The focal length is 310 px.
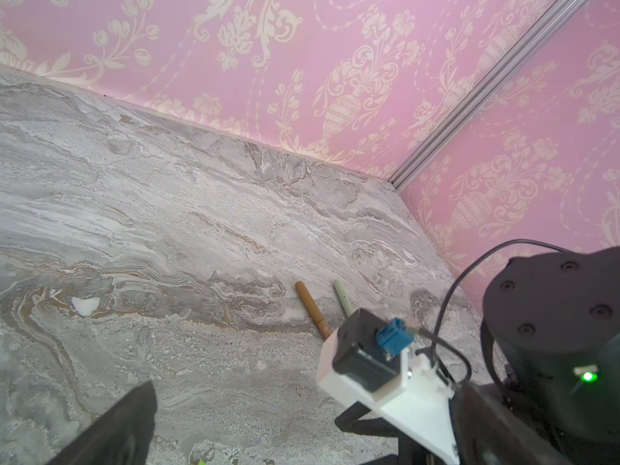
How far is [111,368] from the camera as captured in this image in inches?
10.33

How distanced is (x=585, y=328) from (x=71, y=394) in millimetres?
324

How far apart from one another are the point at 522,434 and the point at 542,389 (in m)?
0.09

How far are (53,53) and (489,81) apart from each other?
34.33 inches

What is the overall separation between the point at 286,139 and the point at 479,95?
1.649 feet

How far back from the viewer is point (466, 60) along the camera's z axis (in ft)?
2.30

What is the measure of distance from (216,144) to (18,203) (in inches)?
11.55

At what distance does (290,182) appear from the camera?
0.60 metres

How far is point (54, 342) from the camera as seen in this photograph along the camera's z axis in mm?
251

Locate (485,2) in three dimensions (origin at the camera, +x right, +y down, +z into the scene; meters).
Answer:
(0.349, -0.428, 0.607)

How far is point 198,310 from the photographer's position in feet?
1.10

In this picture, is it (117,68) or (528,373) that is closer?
(528,373)

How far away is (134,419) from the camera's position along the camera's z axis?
86mm

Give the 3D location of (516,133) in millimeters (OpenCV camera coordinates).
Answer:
(483, -218, 725)

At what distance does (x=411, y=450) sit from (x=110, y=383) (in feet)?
0.77

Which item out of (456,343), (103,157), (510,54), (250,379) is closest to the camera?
(250,379)

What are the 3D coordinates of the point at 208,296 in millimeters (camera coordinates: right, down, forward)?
(-116, 68, 353)

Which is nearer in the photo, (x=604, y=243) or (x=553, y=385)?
(x=553, y=385)

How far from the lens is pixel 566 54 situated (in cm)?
66.0

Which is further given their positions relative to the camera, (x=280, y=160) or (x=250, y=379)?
(x=280, y=160)

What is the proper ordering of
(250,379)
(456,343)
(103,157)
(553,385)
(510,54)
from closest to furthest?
(553,385), (250,379), (103,157), (456,343), (510,54)

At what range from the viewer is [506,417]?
7.8 centimetres

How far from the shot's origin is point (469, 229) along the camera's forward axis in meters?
0.79
